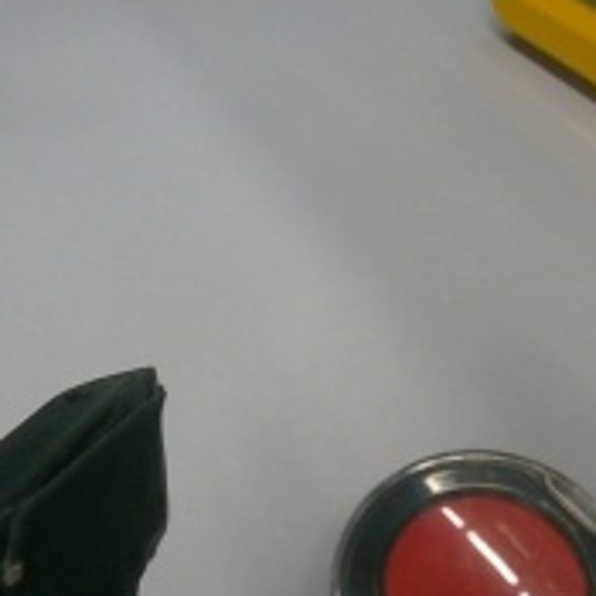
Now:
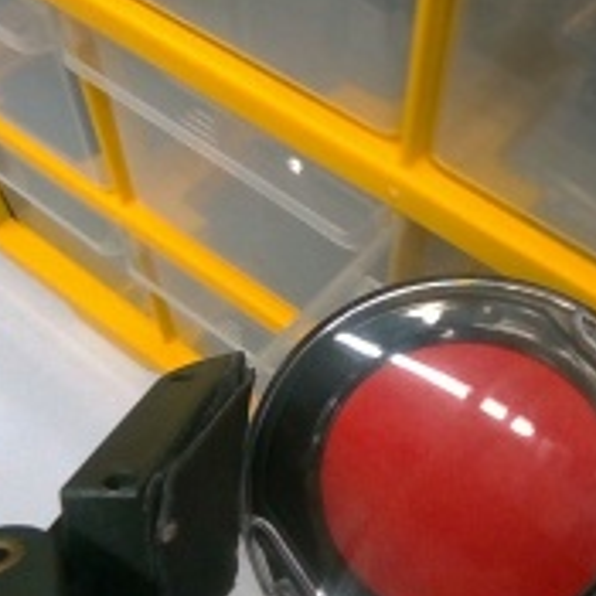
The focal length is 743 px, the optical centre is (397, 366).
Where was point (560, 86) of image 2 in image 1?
out of view
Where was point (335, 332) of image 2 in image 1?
moved
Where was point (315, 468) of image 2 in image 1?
moved
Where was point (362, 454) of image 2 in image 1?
moved
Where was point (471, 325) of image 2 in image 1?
moved
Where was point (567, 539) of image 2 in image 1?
moved
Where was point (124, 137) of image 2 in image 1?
out of view
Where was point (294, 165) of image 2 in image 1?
out of view
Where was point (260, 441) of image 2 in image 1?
on the gripper
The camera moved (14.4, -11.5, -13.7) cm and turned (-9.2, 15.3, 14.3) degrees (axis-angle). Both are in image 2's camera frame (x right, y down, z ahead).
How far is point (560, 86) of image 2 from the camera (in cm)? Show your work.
Match in image 1: out of view, so can't triangulate
Estimated depth ≈ 13.8 cm
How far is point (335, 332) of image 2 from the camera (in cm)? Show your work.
Match in image 1: it moved, so can't triangulate
Estimated depth ≈ 9.1 cm
